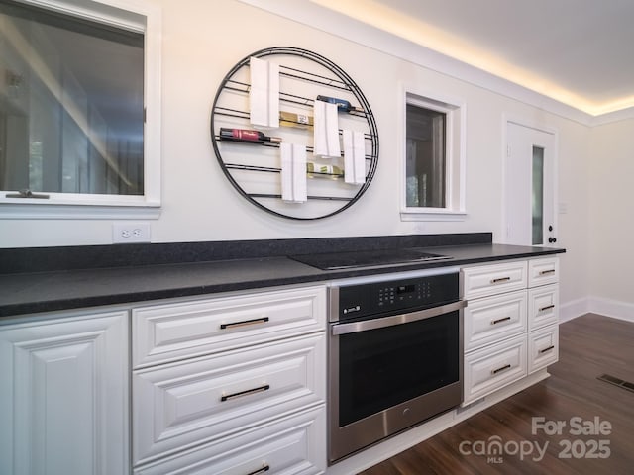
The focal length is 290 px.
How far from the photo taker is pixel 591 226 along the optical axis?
3.49 metres

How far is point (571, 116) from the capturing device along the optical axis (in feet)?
10.4

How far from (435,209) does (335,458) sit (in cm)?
171

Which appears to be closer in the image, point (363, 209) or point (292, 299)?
point (292, 299)

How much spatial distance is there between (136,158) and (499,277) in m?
2.04

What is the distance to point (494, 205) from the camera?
8.27 feet

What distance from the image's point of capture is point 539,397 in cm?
189

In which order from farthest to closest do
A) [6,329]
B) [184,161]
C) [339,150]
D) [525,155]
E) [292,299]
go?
[525,155] > [339,150] > [184,161] > [292,299] > [6,329]

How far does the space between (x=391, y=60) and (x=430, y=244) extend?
51.0 inches

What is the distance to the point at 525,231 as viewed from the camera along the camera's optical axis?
9.23 ft

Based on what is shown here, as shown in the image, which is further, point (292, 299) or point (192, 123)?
point (192, 123)

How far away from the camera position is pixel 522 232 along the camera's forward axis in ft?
9.15

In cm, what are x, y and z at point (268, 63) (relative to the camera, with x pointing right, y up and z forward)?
(-25, 91, 153)

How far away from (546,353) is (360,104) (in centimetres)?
212

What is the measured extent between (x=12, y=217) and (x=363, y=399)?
159 cm

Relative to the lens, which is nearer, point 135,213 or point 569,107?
point 135,213

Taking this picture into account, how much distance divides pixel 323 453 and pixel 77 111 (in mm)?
1799

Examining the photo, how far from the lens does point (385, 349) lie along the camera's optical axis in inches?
52.1

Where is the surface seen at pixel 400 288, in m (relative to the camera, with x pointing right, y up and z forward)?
(0.38, -0.23, 1.33)

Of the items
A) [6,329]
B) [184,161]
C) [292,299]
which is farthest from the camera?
[184,161]

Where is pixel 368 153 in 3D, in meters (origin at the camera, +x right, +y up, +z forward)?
(0.33, 0.54, 1.88)

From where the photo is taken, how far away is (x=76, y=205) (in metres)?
1.20

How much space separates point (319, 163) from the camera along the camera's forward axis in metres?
1.72
